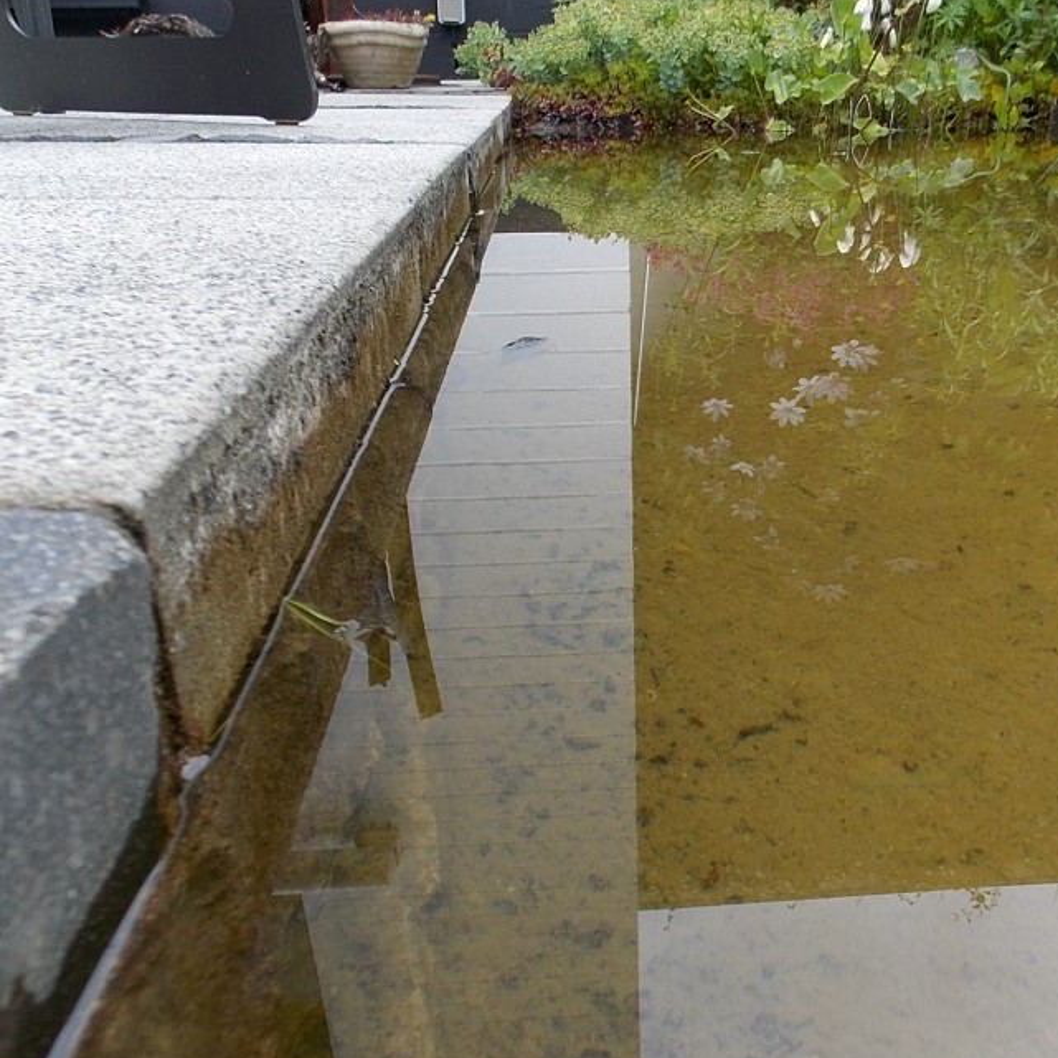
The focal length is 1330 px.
Question: Looking at this picture, how long is the terracotta plant pot? No need to be exact.
Answer: Approximately 0.3 metres

Question: please estimate depth for the terracotta plant pot
No need to be exact.
Answer: Approximately 3.7 metres

Question: I'd like the distance from the camera to the leafy shrub at pixel column 657, row 53. No need to be exact.
Answer: Approximately 3.4 metres

